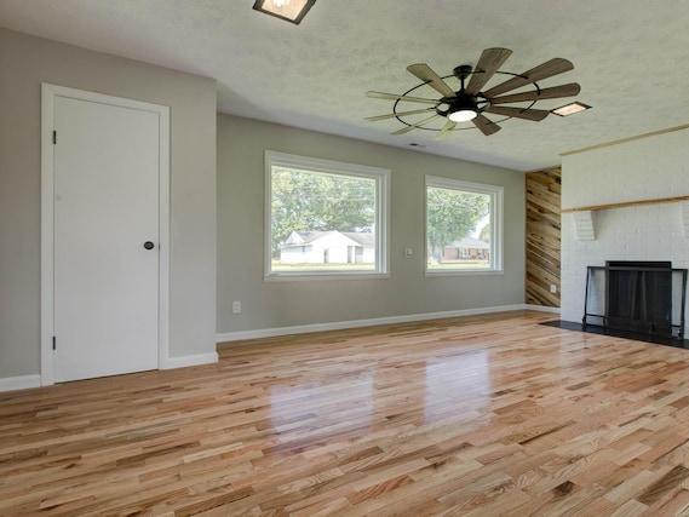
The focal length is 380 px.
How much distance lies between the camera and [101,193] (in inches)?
117

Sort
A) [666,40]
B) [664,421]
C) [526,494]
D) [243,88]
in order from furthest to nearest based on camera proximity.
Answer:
[243,88] > [666,40] > [664,421] > [526,494]

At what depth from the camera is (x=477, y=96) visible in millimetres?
2804

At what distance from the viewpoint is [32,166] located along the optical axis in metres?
2.77

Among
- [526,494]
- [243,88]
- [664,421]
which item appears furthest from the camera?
[243,88]

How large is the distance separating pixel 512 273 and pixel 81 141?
252 inches

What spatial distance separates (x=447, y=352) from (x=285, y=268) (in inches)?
83.9

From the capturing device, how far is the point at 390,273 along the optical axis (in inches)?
212

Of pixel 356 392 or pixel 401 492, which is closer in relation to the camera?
pixel 401 492

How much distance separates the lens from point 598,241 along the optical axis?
5261 millimetres

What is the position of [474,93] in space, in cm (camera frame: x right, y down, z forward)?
(94, -120, 278)

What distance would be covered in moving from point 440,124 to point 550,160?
269 cm

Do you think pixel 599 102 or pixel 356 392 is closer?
pixel 356 392

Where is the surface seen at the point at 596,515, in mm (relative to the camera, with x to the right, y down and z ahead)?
(937, 955, 1415)

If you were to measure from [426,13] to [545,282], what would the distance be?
218 inches

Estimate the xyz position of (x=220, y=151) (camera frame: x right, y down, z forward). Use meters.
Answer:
(-1.36, -1.17, 4.23)

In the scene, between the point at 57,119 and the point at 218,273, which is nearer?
the point at 57,119

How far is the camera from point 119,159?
3.04 m

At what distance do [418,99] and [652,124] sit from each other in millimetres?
3362

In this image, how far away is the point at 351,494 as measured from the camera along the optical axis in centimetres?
154

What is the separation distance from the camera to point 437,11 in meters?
2.41

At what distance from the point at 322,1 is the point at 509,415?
276 centimetres

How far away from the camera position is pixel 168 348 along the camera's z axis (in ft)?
10.6
